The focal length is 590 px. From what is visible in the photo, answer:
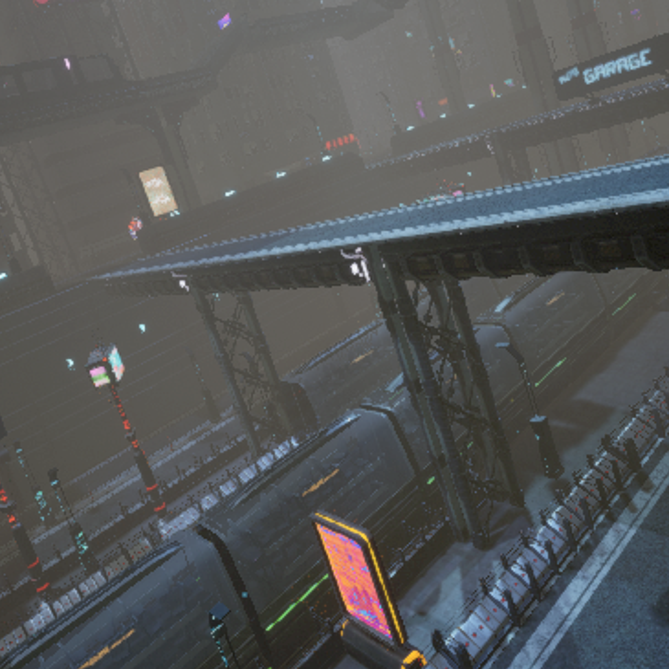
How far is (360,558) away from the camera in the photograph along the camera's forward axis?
22395 millimetres

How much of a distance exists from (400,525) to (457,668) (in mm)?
5987

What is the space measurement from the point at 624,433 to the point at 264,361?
17.4 meters

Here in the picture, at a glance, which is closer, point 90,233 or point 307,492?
point 307,492

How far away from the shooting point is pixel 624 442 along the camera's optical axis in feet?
79.5

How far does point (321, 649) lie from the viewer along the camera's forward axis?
19761 millimetres

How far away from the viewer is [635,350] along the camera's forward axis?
33484 mm

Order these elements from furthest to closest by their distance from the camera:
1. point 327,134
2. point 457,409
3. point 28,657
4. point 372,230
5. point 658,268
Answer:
point 327,134, point 457,409, point 372,230, point 28,657, point 658,268

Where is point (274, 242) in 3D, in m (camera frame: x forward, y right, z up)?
(24.82, -2.69, 4.04)

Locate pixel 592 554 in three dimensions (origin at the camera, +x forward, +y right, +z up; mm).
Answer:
(21476, 8148, -6911)

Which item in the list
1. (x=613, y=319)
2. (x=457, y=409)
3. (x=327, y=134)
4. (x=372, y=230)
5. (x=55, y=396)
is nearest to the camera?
(x=372, y=230)

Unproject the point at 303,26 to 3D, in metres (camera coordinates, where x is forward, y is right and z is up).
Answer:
(51.52, -2.94, 28.75)

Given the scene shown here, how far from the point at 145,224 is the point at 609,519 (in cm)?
3551

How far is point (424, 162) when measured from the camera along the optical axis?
53.7 metres

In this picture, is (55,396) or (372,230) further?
(55,396)

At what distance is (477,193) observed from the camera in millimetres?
20051

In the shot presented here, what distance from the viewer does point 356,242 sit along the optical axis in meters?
18.2

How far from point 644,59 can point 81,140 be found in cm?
4236

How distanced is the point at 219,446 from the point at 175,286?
1143cm

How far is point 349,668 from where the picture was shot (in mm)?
19714

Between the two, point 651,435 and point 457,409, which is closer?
point 457,409

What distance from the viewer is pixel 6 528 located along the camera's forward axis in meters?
34.8

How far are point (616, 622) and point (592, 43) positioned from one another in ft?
186
